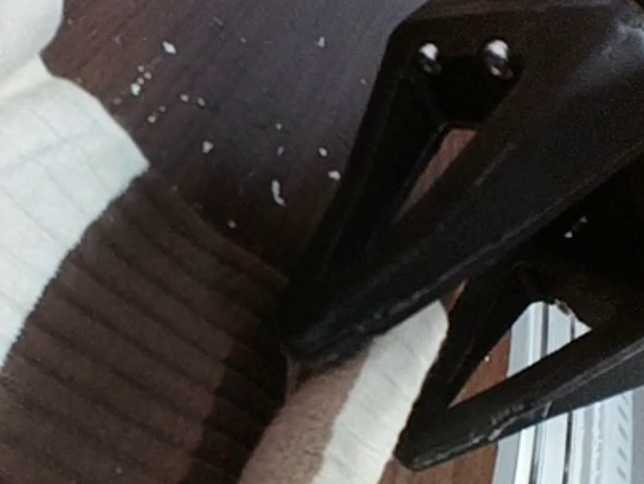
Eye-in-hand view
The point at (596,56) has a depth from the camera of 6.8cm.
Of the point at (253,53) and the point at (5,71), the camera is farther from the point at (253,53).
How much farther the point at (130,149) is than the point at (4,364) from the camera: 2.4cm.
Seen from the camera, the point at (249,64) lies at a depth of 14.4cm.
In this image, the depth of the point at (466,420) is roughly 11.0cm.
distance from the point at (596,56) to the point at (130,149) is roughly 8.1cm
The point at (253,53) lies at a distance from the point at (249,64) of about 0.6cm.
